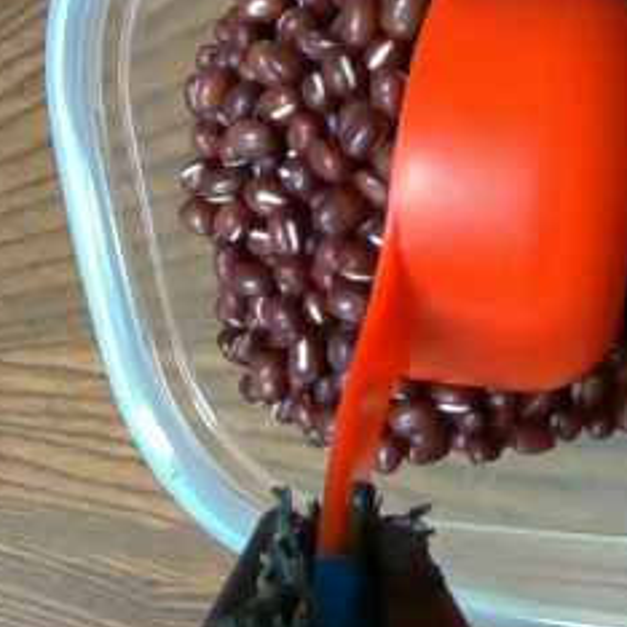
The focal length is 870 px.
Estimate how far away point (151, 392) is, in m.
0.145
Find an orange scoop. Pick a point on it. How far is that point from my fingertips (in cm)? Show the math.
Where the fingertips would meet: pixel (358, 559), depth ≈ 9.5 cm
Orange scoop: pixel (502, 280), depth ≈ 10.6 cm
Ahead = object depth - fingertip depth = 10.6 - 9.5 = 1.1 cm
Right of the fingertips ≈ 1.7 cm
Down from the fingertips ≈ -3.0 cm
Straight-line distance = √(ahead² + right² + down²) = √(1.1² + 1.7² + (-3.0)²) = 3.6 cm
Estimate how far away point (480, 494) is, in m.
0.198
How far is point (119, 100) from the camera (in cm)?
14.3
